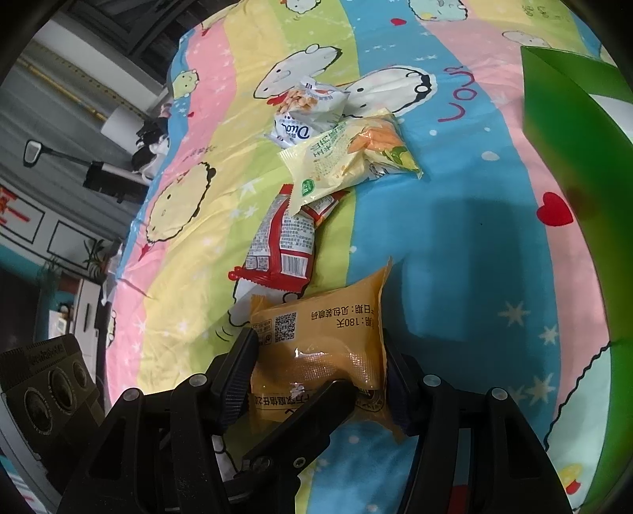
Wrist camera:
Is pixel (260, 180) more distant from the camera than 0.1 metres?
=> Yes.
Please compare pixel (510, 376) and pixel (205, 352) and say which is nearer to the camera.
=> Pixel (510, 376).
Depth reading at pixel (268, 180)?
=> About 0.212 metres.
